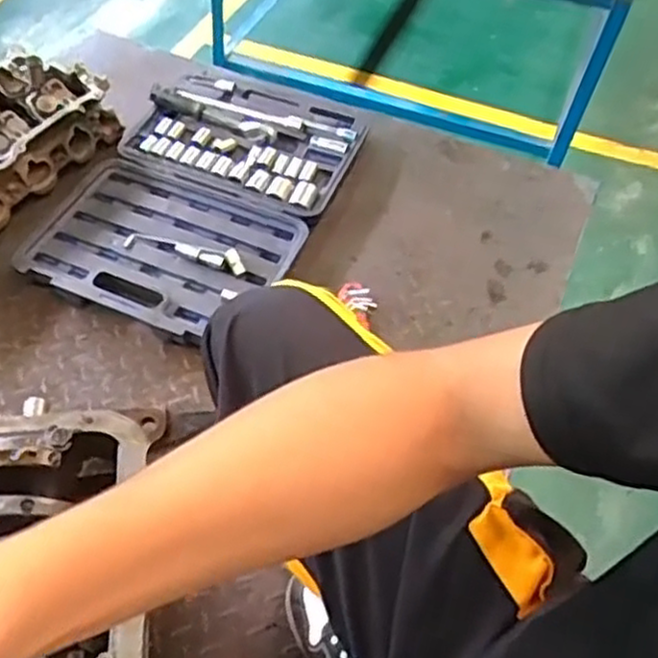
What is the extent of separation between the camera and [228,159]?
3.836 ft

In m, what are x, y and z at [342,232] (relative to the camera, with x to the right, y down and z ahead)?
(0.020, -0.149, 1.129)

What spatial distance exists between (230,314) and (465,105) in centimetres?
196.2

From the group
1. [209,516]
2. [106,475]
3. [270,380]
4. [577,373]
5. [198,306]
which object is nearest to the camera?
[209,516]

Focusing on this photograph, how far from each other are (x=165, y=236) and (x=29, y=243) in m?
0.20

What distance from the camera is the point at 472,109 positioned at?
228.7 centimetres

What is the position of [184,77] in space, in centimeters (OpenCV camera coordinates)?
(-26.8, -46.9, 131.8)

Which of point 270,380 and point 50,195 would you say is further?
point 50,195

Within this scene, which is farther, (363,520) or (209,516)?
(363,520)

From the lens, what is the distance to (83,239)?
1.07 meters

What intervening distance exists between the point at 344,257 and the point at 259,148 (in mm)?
260

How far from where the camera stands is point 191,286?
103.2 centimetres

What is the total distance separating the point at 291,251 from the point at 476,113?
4.560 feet

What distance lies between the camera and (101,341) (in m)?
1.00

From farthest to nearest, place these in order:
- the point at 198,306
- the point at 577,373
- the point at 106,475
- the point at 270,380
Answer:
the point at 198,306, the point at 106,475, the point at 270,380, the point at 577,373

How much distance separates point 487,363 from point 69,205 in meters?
0.91

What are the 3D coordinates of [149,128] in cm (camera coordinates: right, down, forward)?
(-30.8, -34.5, 121.6)

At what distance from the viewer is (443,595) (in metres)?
0.54

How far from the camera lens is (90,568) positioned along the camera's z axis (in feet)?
0.78

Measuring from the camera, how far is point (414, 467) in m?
0.34

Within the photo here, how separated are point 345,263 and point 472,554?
0.60 meters

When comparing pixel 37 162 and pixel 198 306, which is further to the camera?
pixel 37 162

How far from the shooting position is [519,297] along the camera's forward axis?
108.8cm
